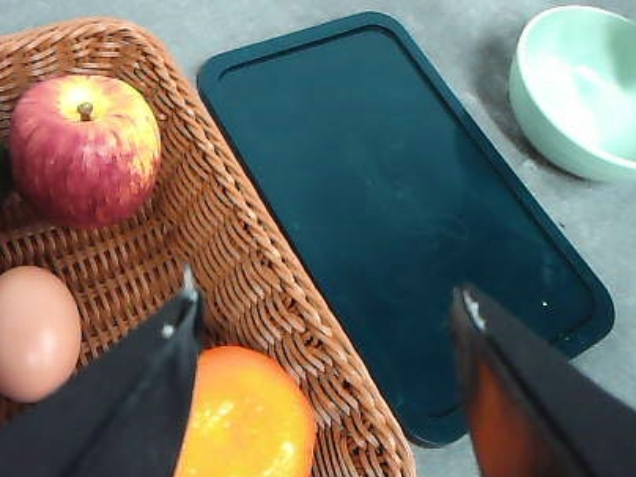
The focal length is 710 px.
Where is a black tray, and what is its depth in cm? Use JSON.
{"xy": [410, 186], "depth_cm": 45.7}
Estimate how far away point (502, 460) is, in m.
0.101
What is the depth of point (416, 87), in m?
0.507
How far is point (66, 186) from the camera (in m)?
0.332
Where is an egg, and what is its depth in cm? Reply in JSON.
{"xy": [27, 331], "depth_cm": 30.4}
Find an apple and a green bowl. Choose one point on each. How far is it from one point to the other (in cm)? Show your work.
Apple: at (84, 148), depth ~ 32.9 cm
Green bowl: at (606, 98), depth ~ 55.1 cm
Offset across the image ~ 32.6 cm
Depth offset = 55.1 - 32.9 = 22.2 cm
Distance = sqrt(offset across the image**2 + depth offset**2) = sqrt(32.6**2 + 22.2**2) = 39.4 cm
